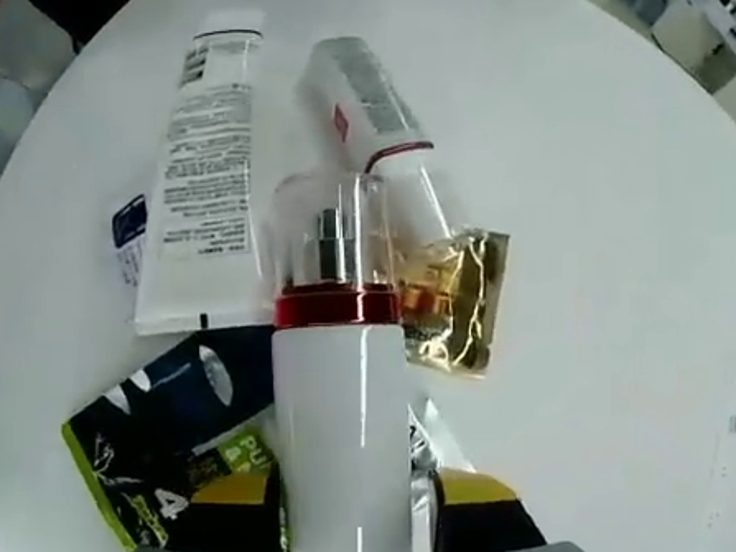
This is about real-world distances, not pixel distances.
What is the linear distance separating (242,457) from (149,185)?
0.441 ft

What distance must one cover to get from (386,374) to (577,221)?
0.143m

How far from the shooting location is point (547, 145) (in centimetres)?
17.7

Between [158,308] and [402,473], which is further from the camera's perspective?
[158,308]

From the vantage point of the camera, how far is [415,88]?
177mm

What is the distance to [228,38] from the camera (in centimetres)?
14.2

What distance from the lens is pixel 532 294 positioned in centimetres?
14.9

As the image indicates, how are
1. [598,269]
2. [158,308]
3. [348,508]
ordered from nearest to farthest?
[348,508] → [158,308] → [598,269]

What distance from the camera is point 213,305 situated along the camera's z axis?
0.402 ft

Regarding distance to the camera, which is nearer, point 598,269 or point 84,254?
point 84,254

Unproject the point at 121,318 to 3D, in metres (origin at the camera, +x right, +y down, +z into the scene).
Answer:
(-0.111, 0.016, 0.128)

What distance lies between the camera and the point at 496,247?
14.8 cm

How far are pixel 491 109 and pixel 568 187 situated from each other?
62 mm

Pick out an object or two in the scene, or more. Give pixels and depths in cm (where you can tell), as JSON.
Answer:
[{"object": "gold sachet", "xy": [463, 308], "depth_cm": 14.0}, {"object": "dark green packet", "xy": [155, 424], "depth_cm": 11.4}, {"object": "white tube", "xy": [204, 168], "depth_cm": 12.8}, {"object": "clear bottle", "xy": [361, 102]}, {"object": "white bottle", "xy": [341, 463], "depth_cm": 8.0}]

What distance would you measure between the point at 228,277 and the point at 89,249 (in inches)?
3.50

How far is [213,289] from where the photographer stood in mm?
123

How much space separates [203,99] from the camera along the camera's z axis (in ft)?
0.432

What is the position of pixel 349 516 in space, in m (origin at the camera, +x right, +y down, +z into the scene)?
(-0.004, 0.062, 0.074)
